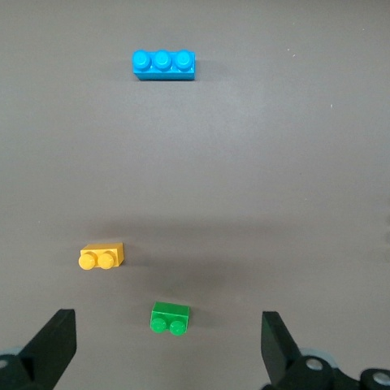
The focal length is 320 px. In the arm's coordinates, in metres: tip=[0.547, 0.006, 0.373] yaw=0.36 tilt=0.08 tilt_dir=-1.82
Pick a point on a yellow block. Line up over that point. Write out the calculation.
Yellow block: pixel (101, 257)
Where the gripper would land: (194, 200)
Offset right in the picture ~ -0.148 m
Offset up in the picture ~ -0.081 m
Picture right, in the arm's axes = (cos(yaw), sin(yaw)) = (cos(0.36), sin(0.36)) = (0.936, 0.352)
Picture up, in the arm's axes = (-sin(yaw), cos(yaw)) = (-0.352, 0.936)
Move = offset right * picture right + offset up * picture up = -0.148 * (0.936, 0.352) + (-0.081) * (-0.352, 0.936) = (-0.110, -0.128) m
New position = tip + move = (0.547, 0.006) + (-0.110, -0.128) = (0.437, -0.122) m
Distance to move = sqrt((-0.110)**2 + (-0.128)**2) = 0.169 m
Lined up before the move (within 0.02 m)? 0.169 >= 0.02, so no
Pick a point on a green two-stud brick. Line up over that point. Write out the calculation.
Green two-stud brick: pixel (171, 317)
Where the gripper would land: (194, 200)
Offset right in the picture ~ -0.040 m
Offset up in the picture ~ -0.191 m
Picture right, in the arm's axes = (cos(yaw), sin(yaw)) = (cos(0.36), sin(0.36)) = (0.936, 0.352)
Picture up, in the arm's axes = (-sin(yaw), cos(yaw)) = (-0.352, 0.936)
Move = offset right * picture right + offset up * picture up = -0.040 * (0.936, 0.352) + (-0.191) * (-0.352, 0.936) = (0.030, -0.193) m
New position = tip + move = (0.547, 0.006) + (0.030, -0.193) = (0.577, -0.187) m
Distance to move = sqrt(0.030**2 + (-0.193)**2) = 0.195 m
Lined up before the move (within 0.02 m)? 0.195 >= 0.02, so no
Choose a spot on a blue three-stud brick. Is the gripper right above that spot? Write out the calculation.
Blue three-stud brick: pixel (163, 63)
Where the gripper would land: (194, 200)
Offset right in the picture ~ -0.041 m
Offset up in the picture ~ 0.212 m
Picture right, in the arm's axes = (cos(yaw), sin(yaw)) = (cos(0.36), sin(0.36)) = (0.936, 0.352)
Picture up, in the arm's axes = (-sin(yaw), cos(yaw)) = (-0.352, 0.936)
Move = offset right * picture right + offset up * picture up = -0.041 * (0.936, 0.352) + 0.212 * (-0.352, 0.936) = (-0.113, 0.184) m
New position = tip + move = (0.547, 0.006) + (-0.113, 0.184) = (0.434, 0.190) m
Distance to move = sqrt((-0.113)**2 + 0.184**2) = 0.216 m
Lined up (within 0.02 m)? 0.216 >= 0.02, so no
